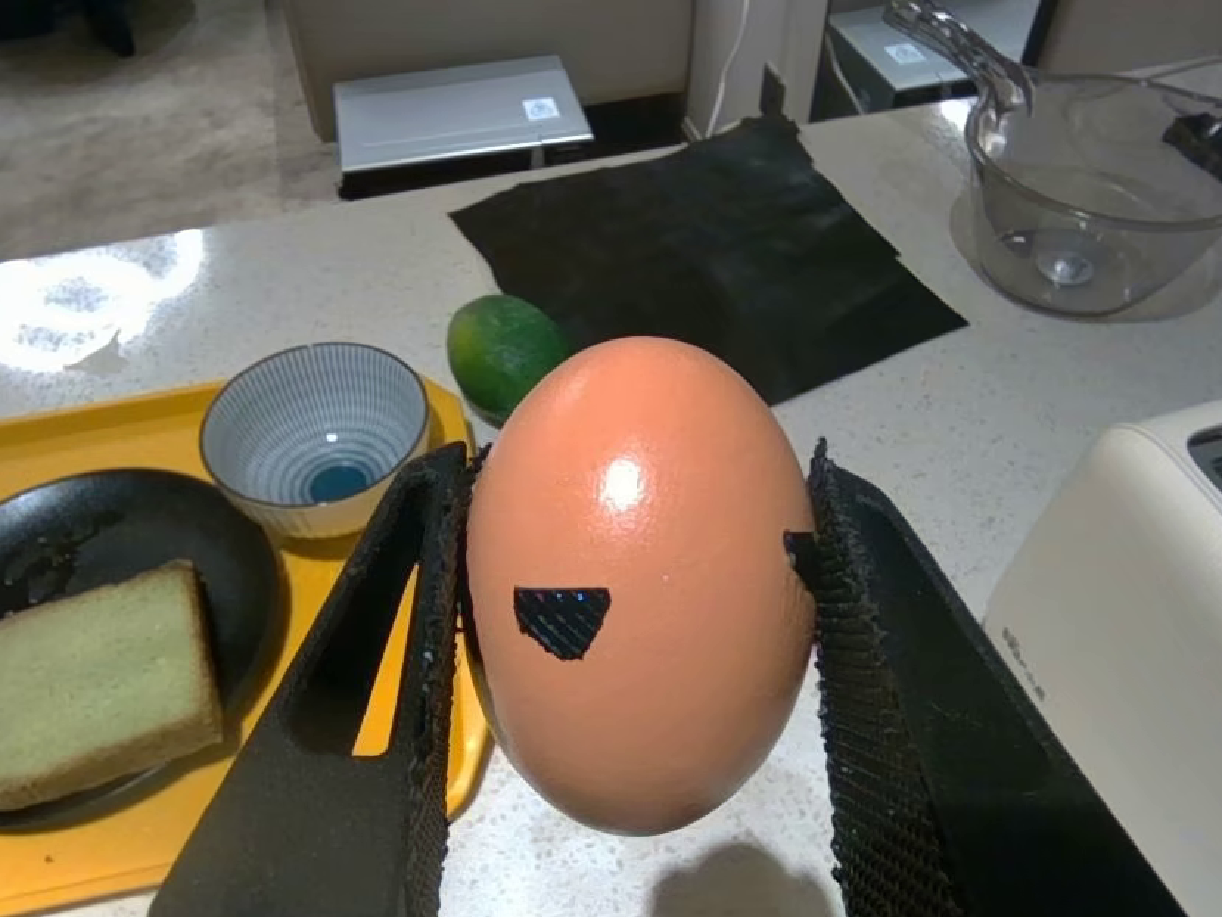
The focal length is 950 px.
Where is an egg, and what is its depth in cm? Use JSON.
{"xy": [637, 503], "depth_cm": 9.5}
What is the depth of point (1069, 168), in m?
0.610
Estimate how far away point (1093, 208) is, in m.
0.603
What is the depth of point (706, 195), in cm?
69.1
